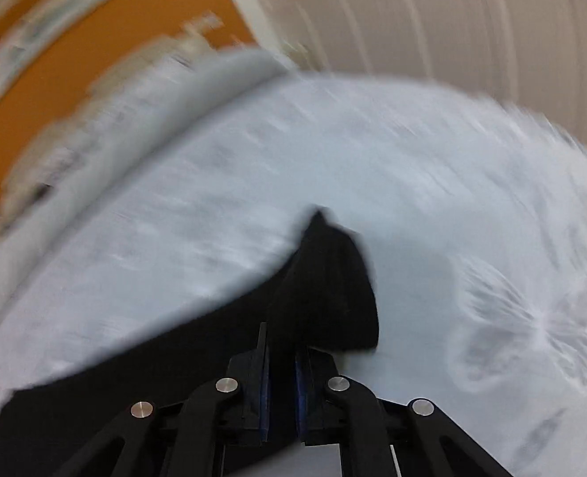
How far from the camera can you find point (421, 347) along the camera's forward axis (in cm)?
14.5

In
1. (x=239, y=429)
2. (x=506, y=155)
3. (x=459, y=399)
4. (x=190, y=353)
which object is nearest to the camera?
(x=239, y=429)

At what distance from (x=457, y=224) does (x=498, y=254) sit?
43mm

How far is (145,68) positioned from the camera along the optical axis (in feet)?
4.15

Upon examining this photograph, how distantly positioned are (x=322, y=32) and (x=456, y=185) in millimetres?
1638

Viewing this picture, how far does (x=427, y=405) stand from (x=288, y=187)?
0.28 meters

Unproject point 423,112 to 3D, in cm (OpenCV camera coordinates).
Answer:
(18.4, -18.2, 33.1)

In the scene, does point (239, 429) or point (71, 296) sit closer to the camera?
point (239, 429)

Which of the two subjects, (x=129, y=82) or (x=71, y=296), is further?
(x=129, y=82)

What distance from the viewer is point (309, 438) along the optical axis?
0.06m

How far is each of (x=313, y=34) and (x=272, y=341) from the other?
1.88 meters

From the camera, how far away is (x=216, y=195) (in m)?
0.38

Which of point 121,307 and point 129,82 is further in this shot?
point 129,82

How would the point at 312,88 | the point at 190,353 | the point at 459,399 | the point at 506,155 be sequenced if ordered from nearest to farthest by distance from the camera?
the point at 459,399
the point at 190,353
the point at 506,155
the point at 312,88

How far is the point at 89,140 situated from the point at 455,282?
1389 millimetres

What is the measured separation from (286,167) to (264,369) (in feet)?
0.97

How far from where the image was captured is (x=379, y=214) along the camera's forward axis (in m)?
0.23

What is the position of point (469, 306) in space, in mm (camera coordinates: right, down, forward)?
(115, 41, 148)

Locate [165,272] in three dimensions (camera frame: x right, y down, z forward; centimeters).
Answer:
(-15.2, 3.8, 29.9)

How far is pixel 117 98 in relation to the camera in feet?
4.08

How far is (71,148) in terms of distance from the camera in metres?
0.95

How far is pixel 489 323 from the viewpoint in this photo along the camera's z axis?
0.14m

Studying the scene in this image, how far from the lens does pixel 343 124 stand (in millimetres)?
379
